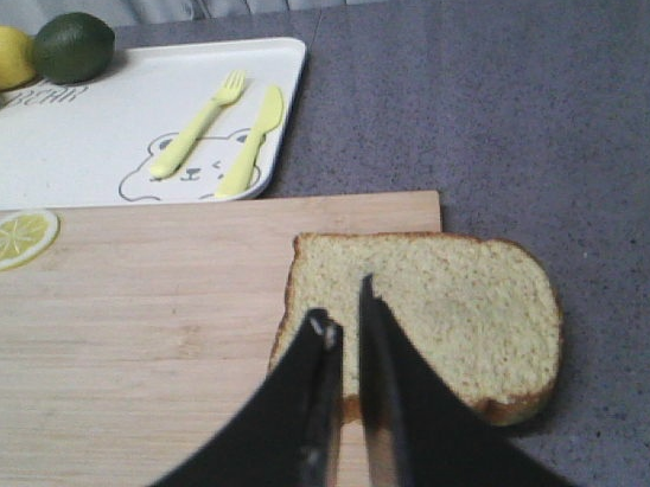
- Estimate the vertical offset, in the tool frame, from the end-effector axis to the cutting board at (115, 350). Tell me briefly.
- About 12.8 cm down.
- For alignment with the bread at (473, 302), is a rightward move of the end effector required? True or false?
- True
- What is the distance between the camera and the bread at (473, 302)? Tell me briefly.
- Maybe 30.1 cm.
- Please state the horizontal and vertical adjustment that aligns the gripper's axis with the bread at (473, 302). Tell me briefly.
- Move 6.8 cm right and 8.9 cm down.
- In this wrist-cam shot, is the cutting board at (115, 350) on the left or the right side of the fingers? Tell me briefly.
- It's left for the cutting board at (115, 350).
